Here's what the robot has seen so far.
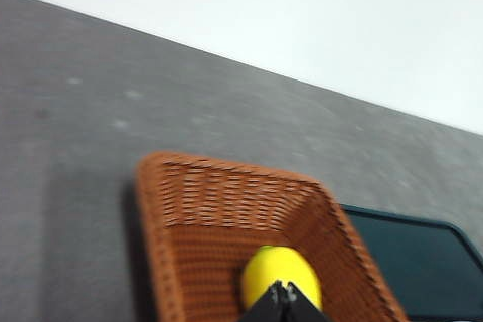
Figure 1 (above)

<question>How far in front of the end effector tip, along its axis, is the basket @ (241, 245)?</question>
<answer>26.7cm</answer>
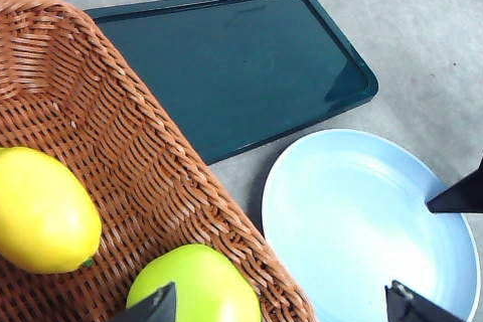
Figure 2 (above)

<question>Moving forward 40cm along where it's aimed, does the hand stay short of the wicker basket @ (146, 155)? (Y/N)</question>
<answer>N</answer>
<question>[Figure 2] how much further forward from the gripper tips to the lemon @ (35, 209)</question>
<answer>10.4cm</answer>
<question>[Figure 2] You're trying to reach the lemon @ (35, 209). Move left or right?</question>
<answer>Left</answer>
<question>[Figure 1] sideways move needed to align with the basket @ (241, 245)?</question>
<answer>Left by 3.9cm</answer>
